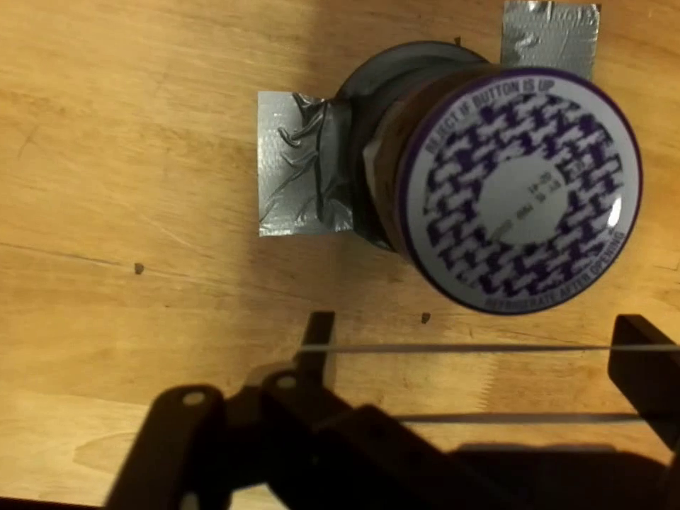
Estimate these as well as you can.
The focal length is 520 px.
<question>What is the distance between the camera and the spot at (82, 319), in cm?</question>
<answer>27.4</answer>
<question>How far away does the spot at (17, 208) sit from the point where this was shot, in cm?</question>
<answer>25.7</answer>
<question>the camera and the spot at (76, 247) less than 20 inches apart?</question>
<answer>Yes.</answer>
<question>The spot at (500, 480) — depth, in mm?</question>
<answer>86</answer>
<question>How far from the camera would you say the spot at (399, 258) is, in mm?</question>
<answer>270</answer>
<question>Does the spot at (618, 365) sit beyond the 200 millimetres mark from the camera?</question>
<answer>No.</answer>
